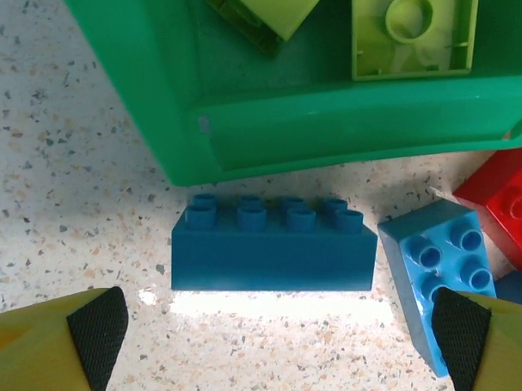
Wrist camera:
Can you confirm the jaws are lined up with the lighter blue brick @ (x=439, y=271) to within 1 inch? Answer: no
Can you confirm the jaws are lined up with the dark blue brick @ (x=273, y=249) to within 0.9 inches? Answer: yes
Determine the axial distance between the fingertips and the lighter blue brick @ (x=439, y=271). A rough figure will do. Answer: About 3 centimeters, forward only.
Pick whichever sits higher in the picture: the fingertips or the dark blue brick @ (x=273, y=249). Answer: In the picture, the dark blue brick @ (x=273, y=249) appears higher than the fingertips.
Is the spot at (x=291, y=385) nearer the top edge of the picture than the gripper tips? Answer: No.
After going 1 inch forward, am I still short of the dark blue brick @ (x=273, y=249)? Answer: no
